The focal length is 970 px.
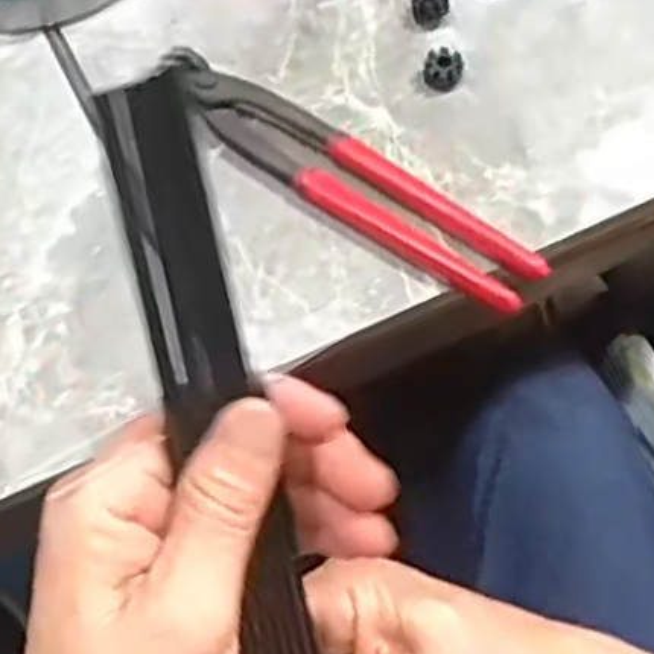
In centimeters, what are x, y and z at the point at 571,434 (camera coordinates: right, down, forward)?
(13.1, 5.8, 52.7)

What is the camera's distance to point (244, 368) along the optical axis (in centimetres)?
25.8

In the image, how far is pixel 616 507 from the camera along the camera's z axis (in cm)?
51.2

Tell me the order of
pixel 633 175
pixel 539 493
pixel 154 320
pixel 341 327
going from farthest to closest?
pixel 539 493
pixel 633 175
pixel 341 327
pixel 154 320

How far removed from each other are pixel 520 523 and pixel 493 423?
0.063 meters

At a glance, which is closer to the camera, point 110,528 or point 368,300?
point 110,528

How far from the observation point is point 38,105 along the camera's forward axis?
461 millimetres

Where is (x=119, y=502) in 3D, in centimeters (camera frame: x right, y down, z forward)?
(-5.4, 4.6, 25.1)

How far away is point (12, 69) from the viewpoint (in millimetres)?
471

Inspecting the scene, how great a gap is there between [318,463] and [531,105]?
0.258 m

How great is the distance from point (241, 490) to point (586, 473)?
305 millimetres

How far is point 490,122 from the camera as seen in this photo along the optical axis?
0.461m

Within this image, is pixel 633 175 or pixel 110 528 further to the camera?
pixel 633 175

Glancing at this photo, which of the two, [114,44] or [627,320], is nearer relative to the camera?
[114,44]

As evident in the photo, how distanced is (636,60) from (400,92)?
4.80 inches

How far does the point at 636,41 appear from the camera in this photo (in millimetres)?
496

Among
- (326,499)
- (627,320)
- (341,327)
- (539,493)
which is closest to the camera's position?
(326,499)

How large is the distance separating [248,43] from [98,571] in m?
0.311

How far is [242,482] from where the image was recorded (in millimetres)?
254

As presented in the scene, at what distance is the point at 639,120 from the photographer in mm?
467

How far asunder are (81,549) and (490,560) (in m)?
0.307

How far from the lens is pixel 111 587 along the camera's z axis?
0.245 m

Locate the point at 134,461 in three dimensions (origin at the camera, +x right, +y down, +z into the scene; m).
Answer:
(-0.051, 0.036, 0.255)
